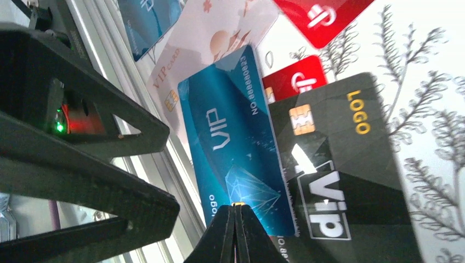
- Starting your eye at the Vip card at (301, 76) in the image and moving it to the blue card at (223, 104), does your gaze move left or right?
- left
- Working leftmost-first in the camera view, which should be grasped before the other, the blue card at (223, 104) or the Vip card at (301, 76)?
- the blue card
